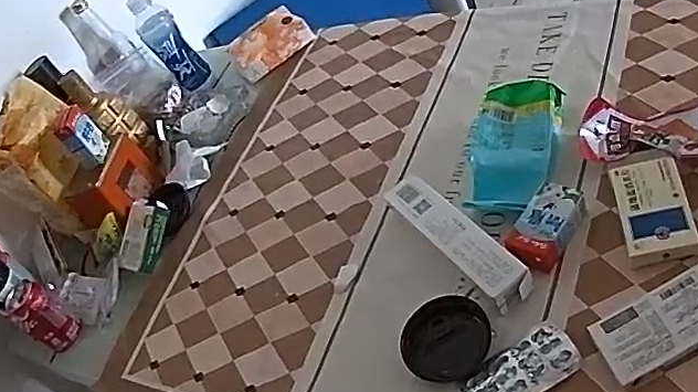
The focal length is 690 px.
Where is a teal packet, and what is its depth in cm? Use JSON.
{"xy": [510, 146], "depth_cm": 73.4}
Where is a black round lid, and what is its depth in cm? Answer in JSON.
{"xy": [445, 340], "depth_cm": 65.3}
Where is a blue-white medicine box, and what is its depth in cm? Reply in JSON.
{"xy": [653, 208], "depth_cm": 64.8}
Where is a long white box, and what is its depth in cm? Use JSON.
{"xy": [456, 240], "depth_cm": 69.5}
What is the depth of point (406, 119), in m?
0.883
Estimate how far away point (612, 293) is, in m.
0.633
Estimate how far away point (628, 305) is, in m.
0.603
